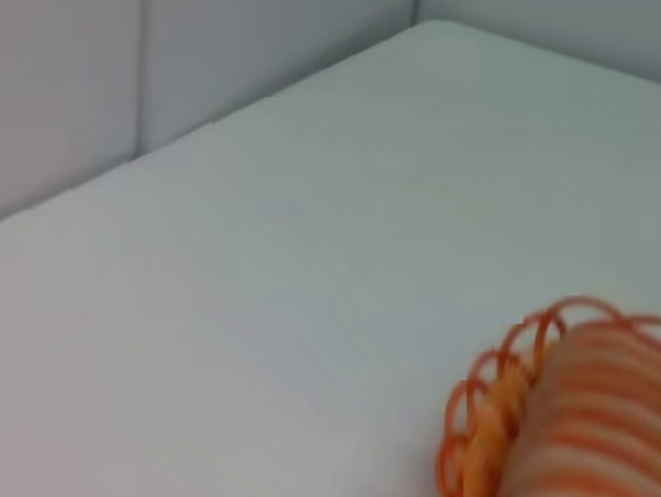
The surface at (85, 48) is at a depth of 51.5cm.
The distance of the surface at (585, 234) from the surface at (340, 333) is about 18.2cm.
From the lens, the surface at (442, 181) is about 61.9cm away.
